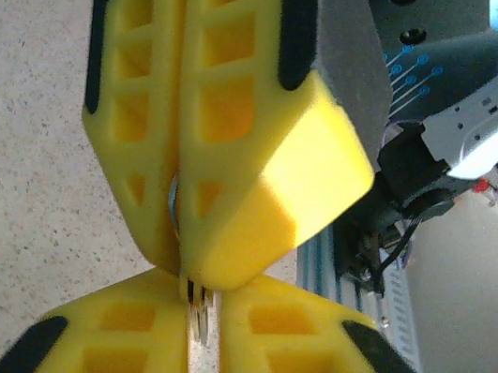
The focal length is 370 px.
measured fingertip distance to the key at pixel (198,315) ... 24 mm
